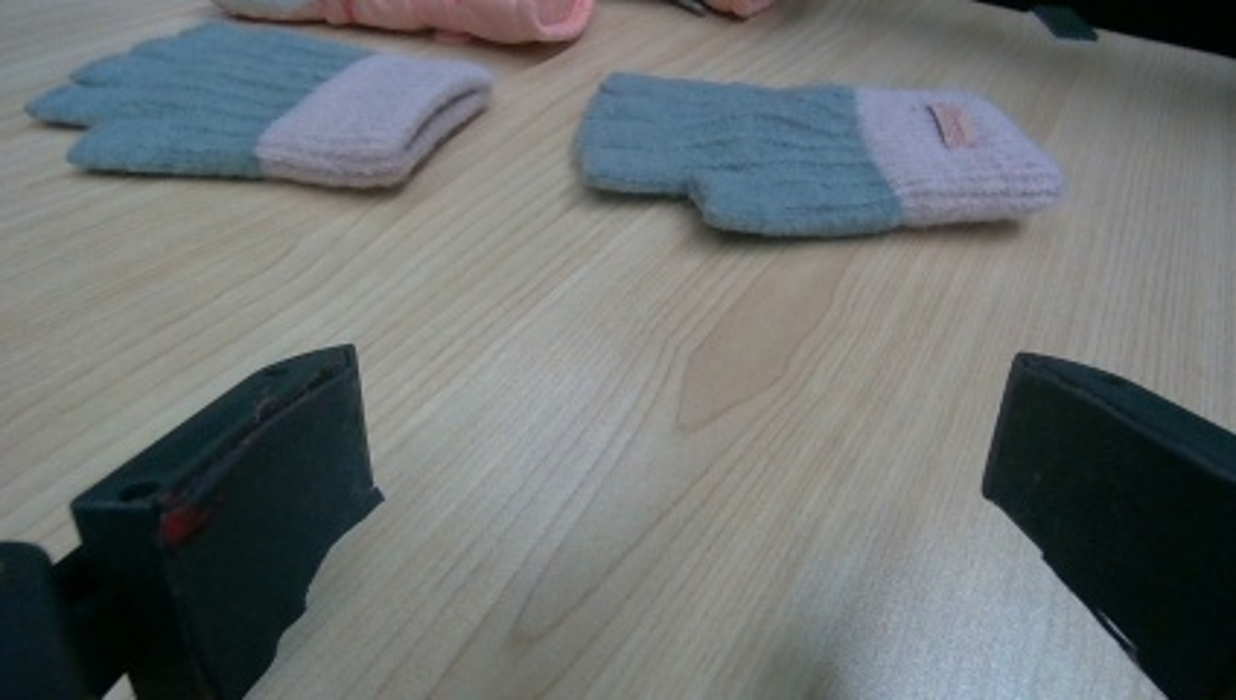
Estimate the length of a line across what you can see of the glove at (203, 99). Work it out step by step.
True size ≈ 15.8 cm
Edges: (52, 90), (470, 117)
Size in pixels = √((470 − 52)² + (117 − 90)²) = 419 px
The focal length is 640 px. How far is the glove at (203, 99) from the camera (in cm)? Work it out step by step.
Depth = focal length × true size ÷ size in pixels = 640 × 15.8 ÷ 419 = 24.1 cm
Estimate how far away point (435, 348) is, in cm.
16.4
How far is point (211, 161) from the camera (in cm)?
21.1
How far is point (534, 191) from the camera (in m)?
0.216
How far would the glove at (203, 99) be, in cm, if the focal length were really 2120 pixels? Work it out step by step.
Depth = focal length × true size ÷ size in pixels = 2120 × 15.8 ÷ 419 = 79.9 cm
